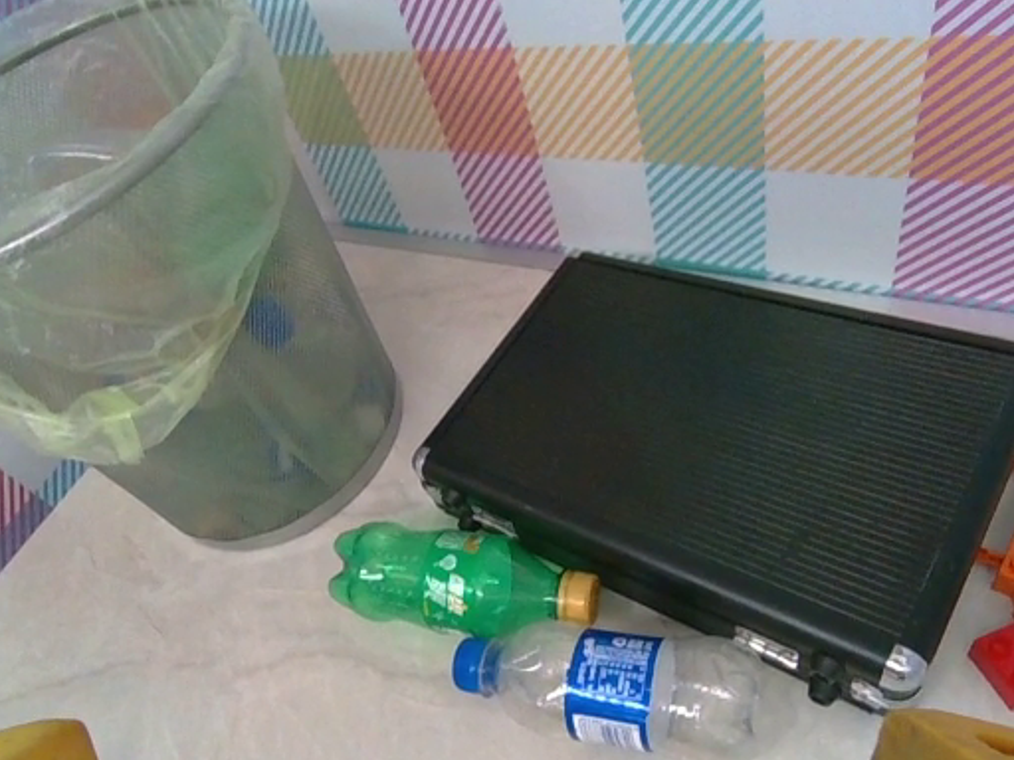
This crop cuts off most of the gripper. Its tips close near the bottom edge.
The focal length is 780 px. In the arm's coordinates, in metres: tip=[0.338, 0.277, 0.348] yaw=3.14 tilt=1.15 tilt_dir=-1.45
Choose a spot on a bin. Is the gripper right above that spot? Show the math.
Bin: at (103, 285)
Going straight down, the gripper lands: below the picture
Offset right in the picture ≈ -0.201 m
Offset up in the picture ≈ 0.262 m
Picture right, in the arm's axes = (cos(yaw), sin(yaw)) = (cos(3.14), sin(3.14)) = (-1.000, 0.002)
Picture up, in the arm's axes = (-sin(yaw), cos(yaw)) = (-0.002, -1.000)
Move = offset right × picture right + offset up × picture up = -0.201 × (-1.000, 0.002) + 0.262 × (-0.002, -1.000) = (0.200, -0.262) m
New position = tip + move = (0.338, 0.277) + (0.200, -0.262) = (0.538, 0.015) m
Distance to move = √(0.200² + (-0.262)²) = 0.330 m
Lined up (within 0.02 m)? 0.330 ≥ 0.02, so no
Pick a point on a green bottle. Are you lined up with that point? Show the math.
Green bottle: at (440, 578)
Going straight down, the gripper lands: below the picture
Offset right in the picture ≈ -0.098 m
Offset up in the picture ≈ 0.194 m
Picture right, in the arm's axes = (cos(yaw), sin(yaw)) = (cos(3.14), sin(3.14)) = (-1.000, 0.002)
Picture up, in the arm's axes = (-sin(yaw), cos(yaw)) = (-0.002, -1.000)
Move = offset right × picture right + offset up × picture up = -0.098 × (-1.000, 0.002) + 0.194 × (-0.002, -1.000) = (0.098, -0.194) m
New position = tip + move = (0.338, 0.277) + (0.098, -0.194) = (0.436, 0.083) m
Distance to move = √(0.098² + (-0.194)²) = 0.217 m
Lined up (within 0.02 m)? 0.217 ≥ 0.02, so no
